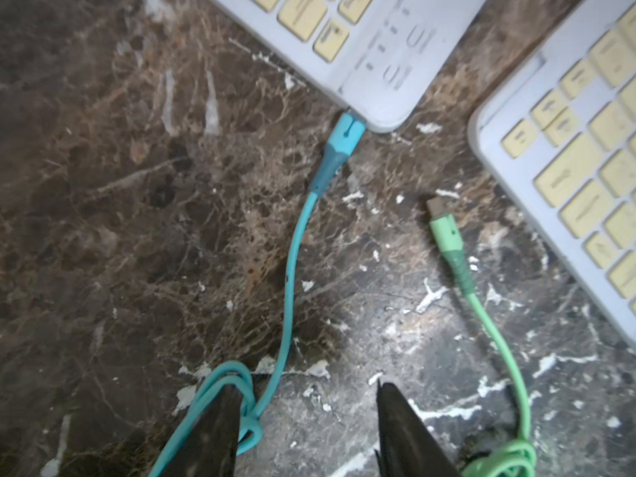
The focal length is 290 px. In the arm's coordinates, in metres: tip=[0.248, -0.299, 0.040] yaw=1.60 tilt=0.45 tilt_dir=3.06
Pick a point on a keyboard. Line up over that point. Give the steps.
Keyboard: pixel (597, 129)
Where the gripper would land: (303, 361)
Gap right in the image: about 0.124 m
Gap up in the image: about 0.092 m
Image right, in the arm's axes = (cos(yaw), sin(yaw)) = (cos(1.60), sin(1.60)) = (-0.029, 1.000)
Image up, in the arm's axes = (-sin(yaw), cos(yaw)) = (-1.000, -0.029)
Move = gap right * image right + gap up * image up = 0.124 * (-0.029, 1.000) + 0.092 * (-1.000, -0.029) = (-0.096, 0.121) m
New position = tip + move = (0.248, -0.299) + (-0.096, 0.121) = (0.152, -0.178) m
Distance to move = sqrt((-0.096)^2 + 0.121^2) = 0.154 m
Lined up before the move (within 0.02 m)? 0.154 >= 0.02, so no
